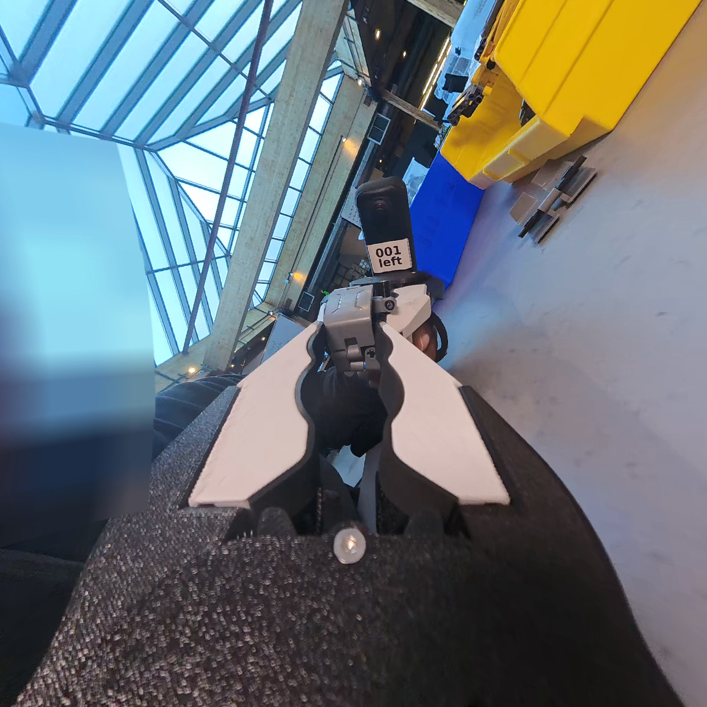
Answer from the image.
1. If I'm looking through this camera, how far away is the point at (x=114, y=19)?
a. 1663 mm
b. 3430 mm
b
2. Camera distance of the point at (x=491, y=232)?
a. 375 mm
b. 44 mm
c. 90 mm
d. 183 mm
a
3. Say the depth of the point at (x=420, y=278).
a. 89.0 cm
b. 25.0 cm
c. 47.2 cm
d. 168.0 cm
b
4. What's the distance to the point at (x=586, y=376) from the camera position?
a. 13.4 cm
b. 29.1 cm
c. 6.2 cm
a
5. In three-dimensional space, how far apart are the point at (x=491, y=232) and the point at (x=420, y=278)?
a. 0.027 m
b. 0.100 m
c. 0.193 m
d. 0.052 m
c
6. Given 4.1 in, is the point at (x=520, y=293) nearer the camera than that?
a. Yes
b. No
b
